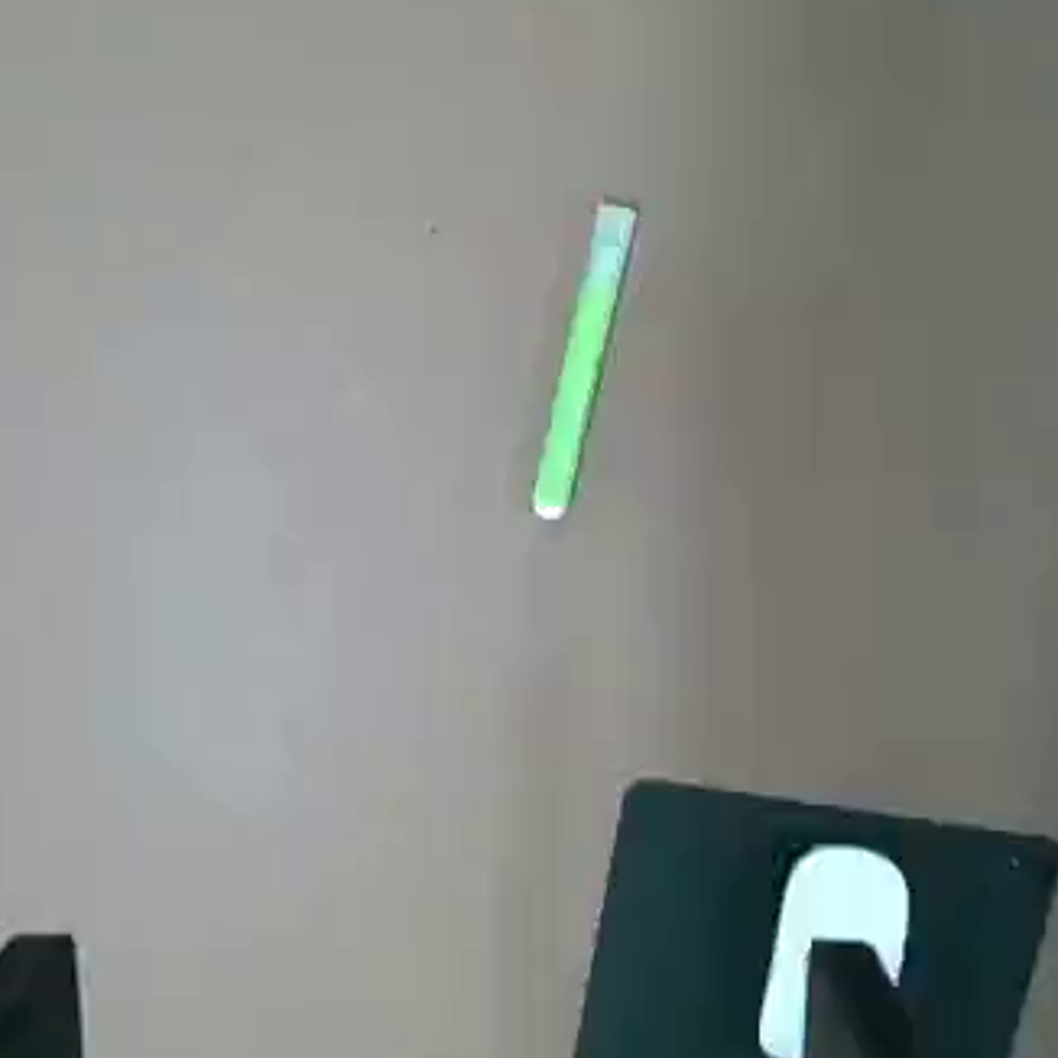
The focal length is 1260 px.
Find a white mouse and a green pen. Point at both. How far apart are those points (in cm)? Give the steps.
White mouse: pixel (848, 897), depth ≈ 57.5 cm
Green pen: pixel (595, 306), depth ≈ 52.9 cm
Difference in the image plane ≈ 28.7 cm
Depth difference = 57.5 - 52.9 = 4.6 cm
Distance = √(difference in the image plane² + depth difference²) = √(28.7² + 4.6²) = 29.1 cm
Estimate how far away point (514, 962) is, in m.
0.599
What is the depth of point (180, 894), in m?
0.594
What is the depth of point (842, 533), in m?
0.555
